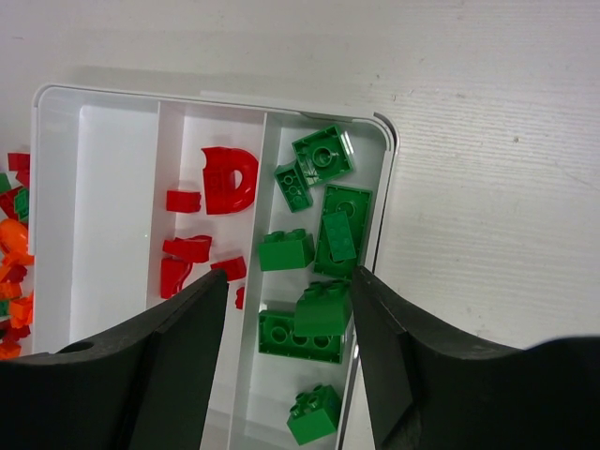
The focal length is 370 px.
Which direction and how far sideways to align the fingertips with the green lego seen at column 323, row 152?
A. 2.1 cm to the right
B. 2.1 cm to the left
A. 2.1 cm to the right
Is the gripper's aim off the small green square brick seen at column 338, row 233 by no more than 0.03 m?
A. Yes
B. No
B. No
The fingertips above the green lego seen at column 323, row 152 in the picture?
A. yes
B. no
B. no
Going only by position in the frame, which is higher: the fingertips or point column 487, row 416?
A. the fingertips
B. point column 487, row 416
A. the fingertips
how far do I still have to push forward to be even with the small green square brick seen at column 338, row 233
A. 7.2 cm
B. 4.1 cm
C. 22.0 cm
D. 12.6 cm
A. 7.2 cm
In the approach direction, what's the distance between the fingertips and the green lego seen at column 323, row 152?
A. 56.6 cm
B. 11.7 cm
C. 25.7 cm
B. 11.7 cm
